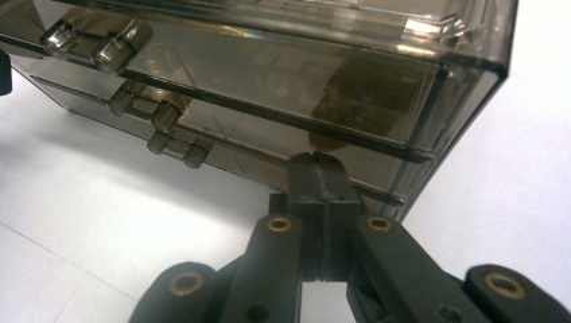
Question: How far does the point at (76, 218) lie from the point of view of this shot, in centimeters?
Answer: Its depth is about 16.9 centimeters.

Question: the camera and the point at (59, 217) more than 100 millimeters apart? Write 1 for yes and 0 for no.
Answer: 1

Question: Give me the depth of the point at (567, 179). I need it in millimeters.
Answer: I'd say 138 millimeters.

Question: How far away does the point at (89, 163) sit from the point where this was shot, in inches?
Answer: 7.4 inches or so.

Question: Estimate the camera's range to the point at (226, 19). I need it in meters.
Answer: 0.061 meters or so.

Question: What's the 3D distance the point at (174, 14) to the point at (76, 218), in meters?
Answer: About 0.156 meters apart.

